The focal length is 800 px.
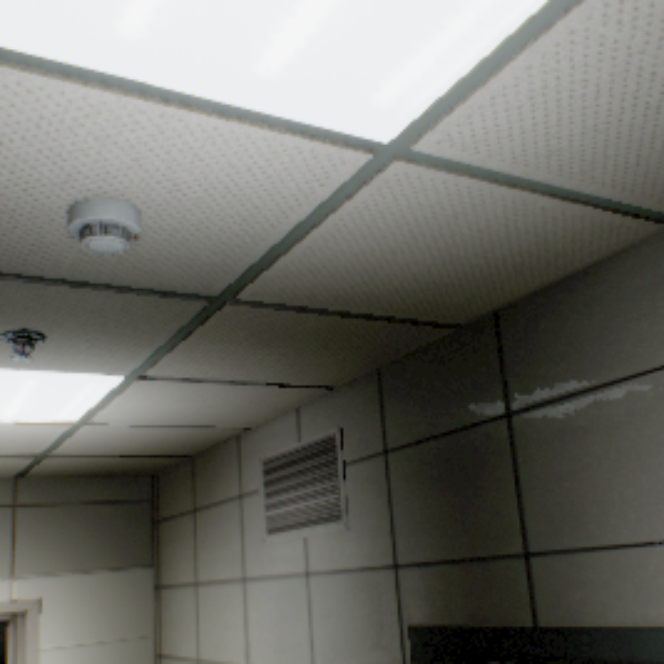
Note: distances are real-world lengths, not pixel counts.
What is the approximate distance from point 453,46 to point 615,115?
457mm

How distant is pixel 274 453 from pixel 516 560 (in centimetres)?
198

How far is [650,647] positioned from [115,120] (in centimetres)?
194

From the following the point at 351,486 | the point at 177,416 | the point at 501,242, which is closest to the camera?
the point at 501,242

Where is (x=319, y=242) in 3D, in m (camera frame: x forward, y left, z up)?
(2.19, 0.03, 0.24)

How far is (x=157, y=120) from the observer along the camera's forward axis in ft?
5.19

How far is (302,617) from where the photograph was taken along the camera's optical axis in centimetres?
402

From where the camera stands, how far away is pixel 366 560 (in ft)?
11.6

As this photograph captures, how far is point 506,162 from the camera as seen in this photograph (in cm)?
182

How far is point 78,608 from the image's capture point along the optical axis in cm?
581

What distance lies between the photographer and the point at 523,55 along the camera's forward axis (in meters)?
1.45

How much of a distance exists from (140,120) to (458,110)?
0.63 meters

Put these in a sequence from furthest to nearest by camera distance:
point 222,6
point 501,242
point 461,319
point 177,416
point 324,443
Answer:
point 177,416 → point 324,443 → point 461,319 → point 501,242 → point 222,6

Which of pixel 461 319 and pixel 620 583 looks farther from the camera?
pixel 461 319

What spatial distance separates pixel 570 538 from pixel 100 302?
166cm

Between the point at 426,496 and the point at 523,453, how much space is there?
599 mm

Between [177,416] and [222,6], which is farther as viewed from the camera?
[177,416]

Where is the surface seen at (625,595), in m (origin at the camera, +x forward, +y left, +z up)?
(2.28, -0.87, -0.78)

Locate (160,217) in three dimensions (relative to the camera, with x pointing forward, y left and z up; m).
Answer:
(1.98, 0.41, 0.28)

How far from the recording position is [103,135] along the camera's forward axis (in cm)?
162

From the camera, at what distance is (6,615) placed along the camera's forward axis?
573cm

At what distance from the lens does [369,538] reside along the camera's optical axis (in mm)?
3534

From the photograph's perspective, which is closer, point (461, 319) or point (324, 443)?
point (461, 319)
